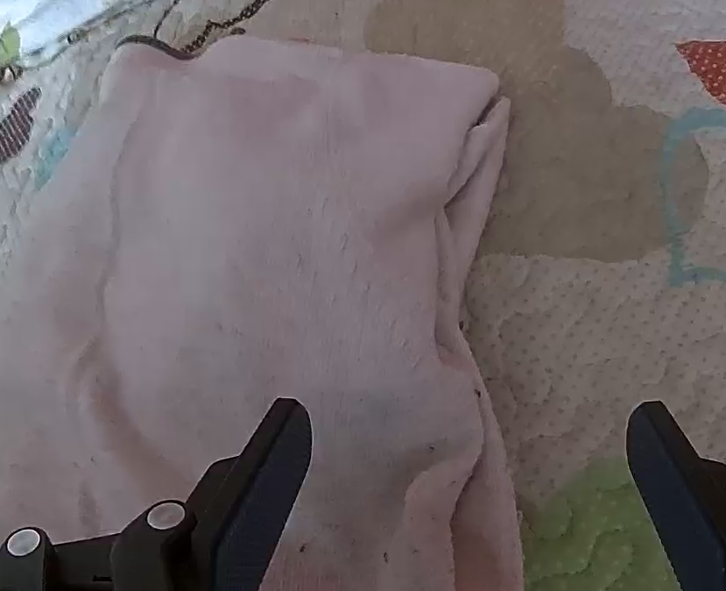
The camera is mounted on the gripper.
Q: How far is point (529, 272) to point (413, 410)? In millimeters, please. Reply in plain English.
A: The actual distance between point (529, 272) and point (413, 410) is close to 84 millimetres.
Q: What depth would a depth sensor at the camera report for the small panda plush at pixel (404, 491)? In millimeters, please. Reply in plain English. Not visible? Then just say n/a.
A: n/a
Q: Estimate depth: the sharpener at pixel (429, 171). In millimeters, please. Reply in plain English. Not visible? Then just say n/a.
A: n/a
Q: Work out how far point (526, 327) is from point (596, 353). In millimeters, please. Reply in plain English.
A: Taking depth into account, point (526, 327) and point (596, 353) are 27 millimetres apart.
Q: What distance is the pink fleece garment at pixel (268, 292) from the camera at? In millimeters, please. Reply in plain English. Not visible? Then just say n/a.
A: Looking through the camera, the pink fleece garment at pixel (268, 292) is about 161 millimetres away.
